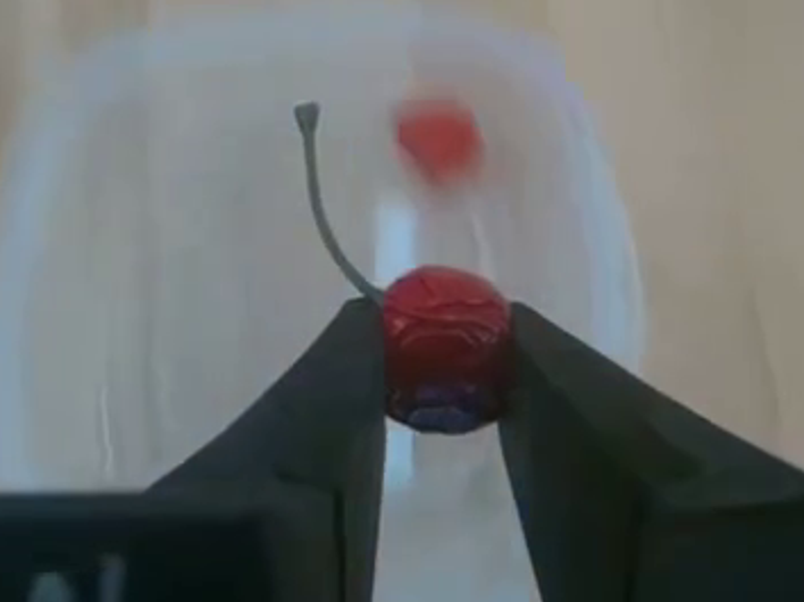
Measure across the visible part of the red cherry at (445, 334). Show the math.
True span ≈ 2.3 cm
Opposite edges: (443, 266), (449, 431)
Span in pixels = √((449 - 443)² + (431 - 266)²) = 165 px
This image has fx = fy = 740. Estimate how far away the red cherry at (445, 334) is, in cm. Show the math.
Distance from the camera = focal length · true span / span in pixels = 740 · 2.3 / 165 = 10.3 cm
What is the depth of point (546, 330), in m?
0.09
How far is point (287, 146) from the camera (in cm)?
24.9
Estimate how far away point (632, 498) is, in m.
0.06
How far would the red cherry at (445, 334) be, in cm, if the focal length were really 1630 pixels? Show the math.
Distance from the camera = focal length · true span / span in pixels = 1630 · 2.3 / 165 = 22.7 cm
